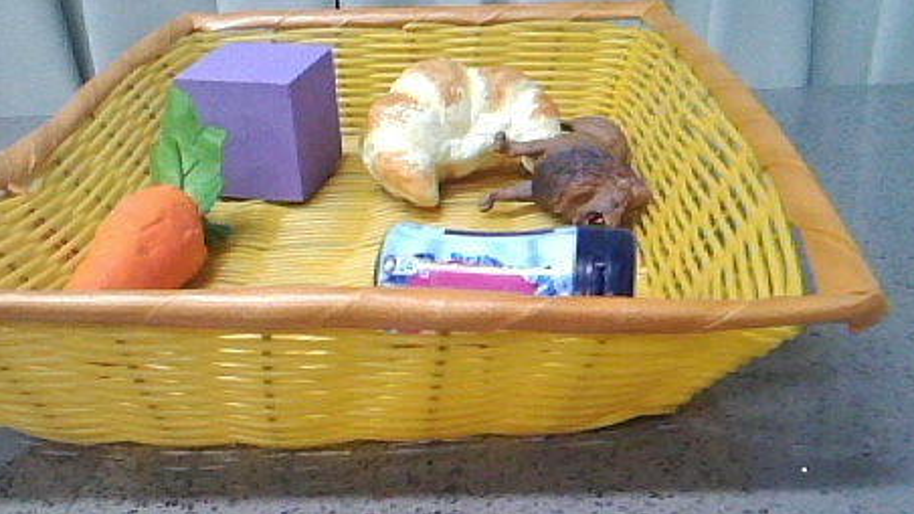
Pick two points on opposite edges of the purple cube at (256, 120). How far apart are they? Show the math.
Physical span ≈ 8.1 cm
Edges: (256, 43), (256, 199)
Span in pixels = 199 - 43 = 156 px
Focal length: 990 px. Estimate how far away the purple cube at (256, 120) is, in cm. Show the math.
Distance from the camera = focal length × physical span / span in pixels = 990 × 8.1 / 156 = 51.4 cm
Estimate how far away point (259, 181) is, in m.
0.491
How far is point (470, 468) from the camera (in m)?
0.293
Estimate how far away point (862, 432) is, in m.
0.300
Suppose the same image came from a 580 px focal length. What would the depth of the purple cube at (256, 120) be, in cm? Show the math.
Distance from the camera = focal length × physical span / span in pixels = 580 × 8.1 / 156 = 30.1 cm
